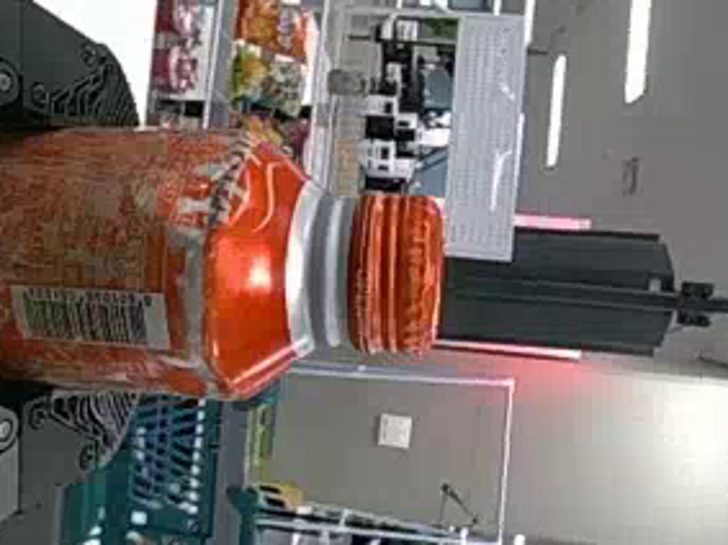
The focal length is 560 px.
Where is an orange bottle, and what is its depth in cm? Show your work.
Position in the image: (73, 253)
Opposite edges: (156, 390), (162, 133)
Apparent size = sqrt((162 - 156)^2 + (390 - 133)^2) = 257 px
True size: about 6.2 cm
Depth = focal length * true size / apparent size = 560 * 6.2 / 257 = 13.5 cm
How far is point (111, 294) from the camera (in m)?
0.122
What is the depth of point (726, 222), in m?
2.756
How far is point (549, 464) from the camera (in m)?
2.183
